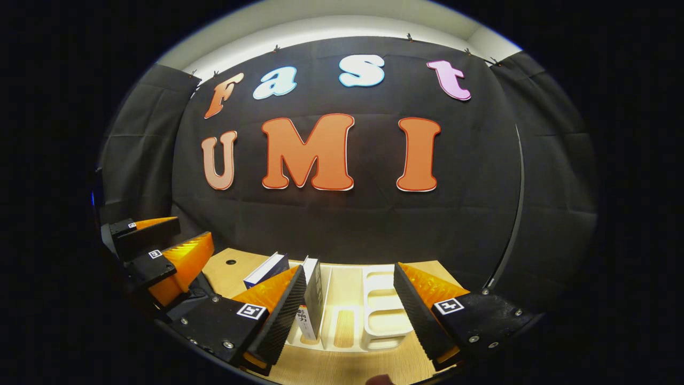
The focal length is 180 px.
| camera depth of the point at (x=370, y=231) | 676 mm |
| the point at (x=292, y=81) z distance from camera | 597 mm |
| Euclidean distance the point at (x=292, y=81) to the point at (x=471, y=211) | 1049 mm |
| farther from viewpoint the point at (x=484, y=191) vs the point at (x=211, y=208) | The point at (x=211, y=208) |
| the point at (x=279, y=183) distance from lens | 680 mm |
| camera range to the point at (x=347, y=254) | 714 mm |
| distance camera to the point at (x=471, y=211) | 600 mm |
